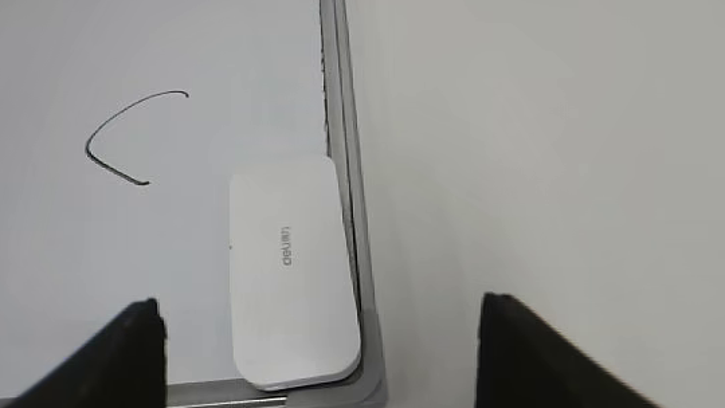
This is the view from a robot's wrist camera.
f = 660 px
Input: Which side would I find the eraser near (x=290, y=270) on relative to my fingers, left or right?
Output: left
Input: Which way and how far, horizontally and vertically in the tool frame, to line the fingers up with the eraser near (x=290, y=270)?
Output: left 1.1 cm; down 9.8 cm
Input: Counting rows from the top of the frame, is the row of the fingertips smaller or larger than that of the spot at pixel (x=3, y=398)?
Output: smaller
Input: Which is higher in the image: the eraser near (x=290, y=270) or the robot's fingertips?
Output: the eraser near (x=290, y=270)
